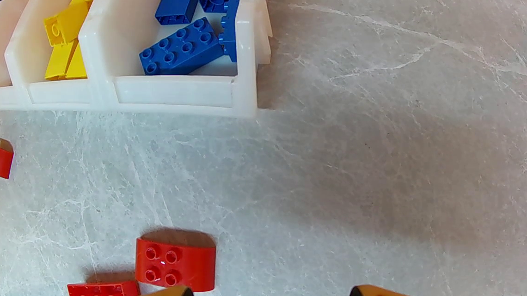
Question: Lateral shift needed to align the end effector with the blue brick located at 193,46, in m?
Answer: Left: 0.056m.

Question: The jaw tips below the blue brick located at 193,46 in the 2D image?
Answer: Yes.

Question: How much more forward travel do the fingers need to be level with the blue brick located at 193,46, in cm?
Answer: Roughly 17.8cm.

